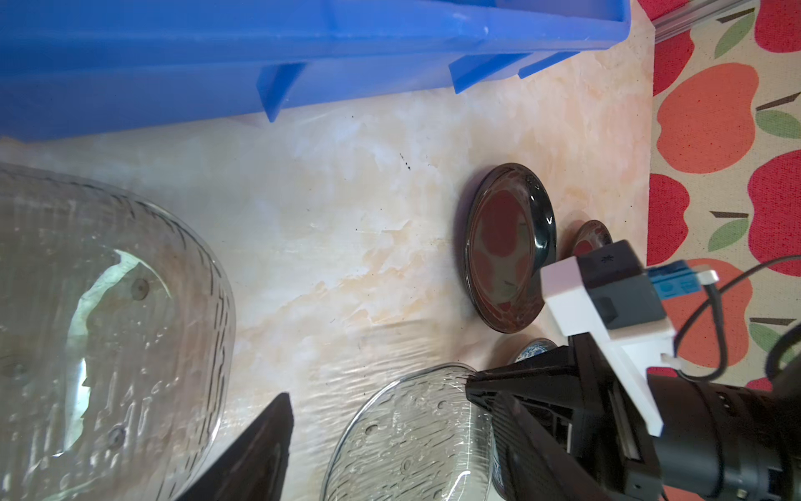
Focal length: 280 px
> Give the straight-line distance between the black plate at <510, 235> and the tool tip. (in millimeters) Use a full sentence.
The distance separating the black plate at <510, 235> from the fingertips is 229 millimeters.
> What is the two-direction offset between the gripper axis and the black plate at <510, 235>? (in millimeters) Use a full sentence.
To center the black plate at <510, 235> on the tool axis, the gripper moves 119 millimeters right and 30 millimeters down.
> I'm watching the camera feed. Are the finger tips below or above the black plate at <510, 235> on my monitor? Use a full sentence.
In the frame, the finger tips are below the black plate at <510, 235>.
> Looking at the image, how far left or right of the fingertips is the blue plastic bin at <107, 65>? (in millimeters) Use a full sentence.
To be in line with the blue plastic bin at <107, 65>, the fingertips should slide 59 millimeters left.
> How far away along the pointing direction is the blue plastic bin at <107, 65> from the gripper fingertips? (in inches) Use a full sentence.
The remaining forward travel before the fingers are even with the blue plastic bin at <107, 65> is 0.3 inches.
